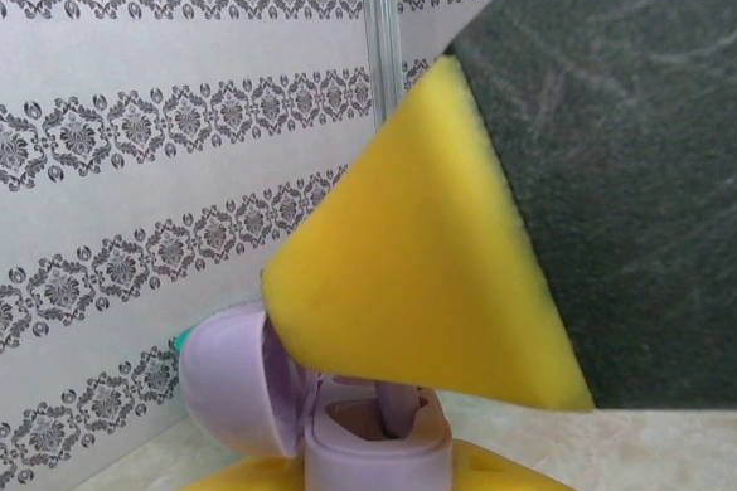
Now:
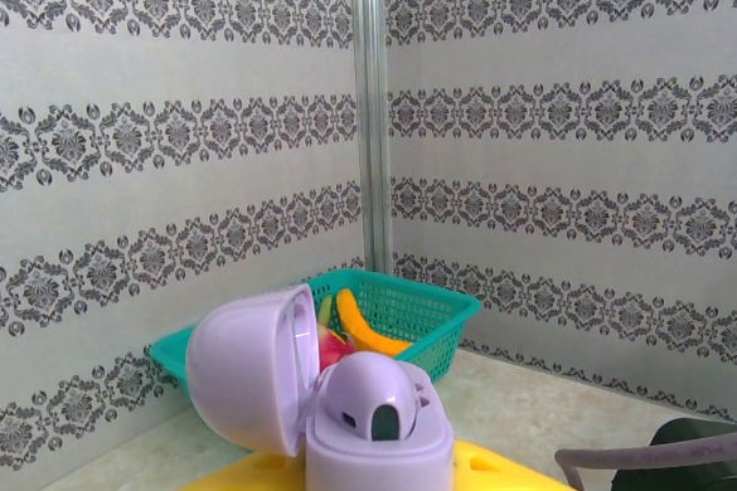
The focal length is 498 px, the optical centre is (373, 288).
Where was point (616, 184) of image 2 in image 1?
hidden
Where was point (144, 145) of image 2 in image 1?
[154, 134]
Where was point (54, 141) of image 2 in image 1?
[63, 136]
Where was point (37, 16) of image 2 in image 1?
[34, 5]
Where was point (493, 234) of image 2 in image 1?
hidden
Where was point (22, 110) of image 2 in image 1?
[27, 105]
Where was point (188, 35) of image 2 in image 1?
[191, 15]
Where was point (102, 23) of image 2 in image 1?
[102, 8]
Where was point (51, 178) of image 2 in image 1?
[62, 174]
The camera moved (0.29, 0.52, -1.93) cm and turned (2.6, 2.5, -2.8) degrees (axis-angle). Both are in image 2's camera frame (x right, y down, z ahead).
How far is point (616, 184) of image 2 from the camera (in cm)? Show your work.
Same point in image 1: hidden, so can't triangulate
Depth ≈ 62.8 cm
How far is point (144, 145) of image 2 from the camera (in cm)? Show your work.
Same point in image 1: (154, 134)
Lens distortion: small
Corrected for the turn = (154, 134) rotated by (-2.6, -2.5, 2.8) degrees = (138, 145)
Parallax in x = 138 - 144 = -6 px, too small to triangulate
Depth ≈ 53.7 cm
